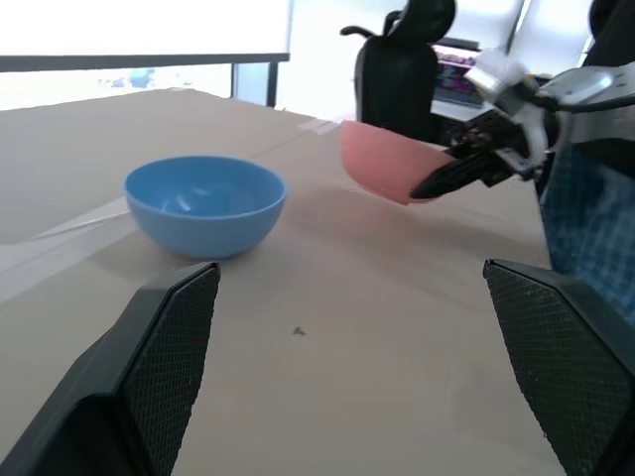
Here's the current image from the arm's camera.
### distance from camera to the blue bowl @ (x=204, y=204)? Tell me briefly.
The scene depth at the blue bowl @ (x=204, y=204) is 14.6 inches.

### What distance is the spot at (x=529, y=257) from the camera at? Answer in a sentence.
Measured from the camera, the spot at (x=529, y=257) is 15.5 inches away.

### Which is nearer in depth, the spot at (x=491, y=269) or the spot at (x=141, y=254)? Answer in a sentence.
Comparing the spot at (x=491, y=269) with the spot at (x=141, y=254), the nearer to the camera is the spot at (x=491, y=269).

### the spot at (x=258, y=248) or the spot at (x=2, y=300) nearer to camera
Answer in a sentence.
Of the spot at (x=258, y=248) and the spot at (x=2, y=300), the shallower in depth is the spot at (x=2, y=300).

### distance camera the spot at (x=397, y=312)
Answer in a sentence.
Looking through the camera, the spot at (x=397, y=312) is about 11.6 inches away.

